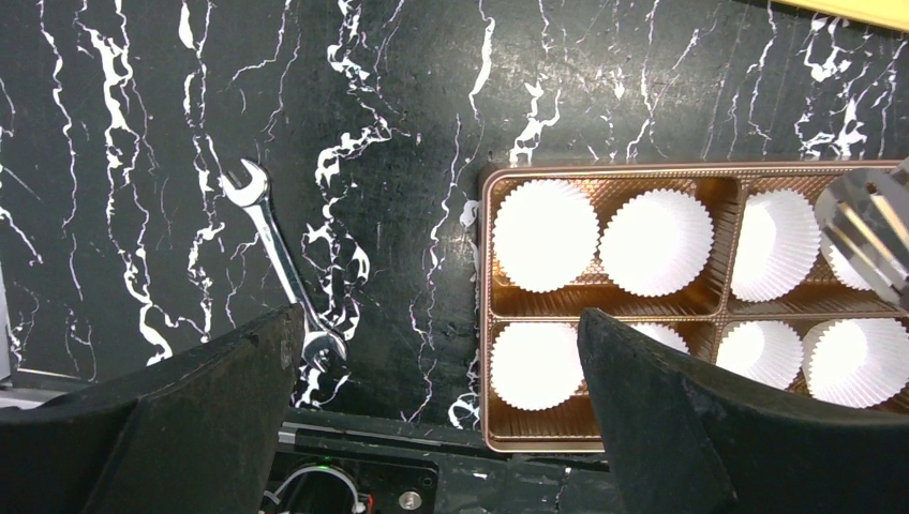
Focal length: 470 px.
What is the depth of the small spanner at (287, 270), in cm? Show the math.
Physical size ≈ 14.2 cm
Edge pixels: (247, 186), (326, 352)
Size in the image = √((326 - 247)² + (352 - 186)²) = 184 px
Depth = focal length × physical size / size in the image = 470 × 14.2 / 184 = 36.3 cm
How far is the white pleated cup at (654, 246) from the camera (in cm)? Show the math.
Physical size ≈ 7.3 cm
Edge pixels: (639, 294), (673, 190)
Size in the image = √((673 - 639)² + (294 - 190)²) = 109 px
Depth = focal length × physical size / size in the image = 470 × 7.3 / 109 = 31.5 cm
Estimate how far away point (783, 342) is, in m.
0.33
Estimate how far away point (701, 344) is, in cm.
32.6
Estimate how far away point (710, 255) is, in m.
0.31
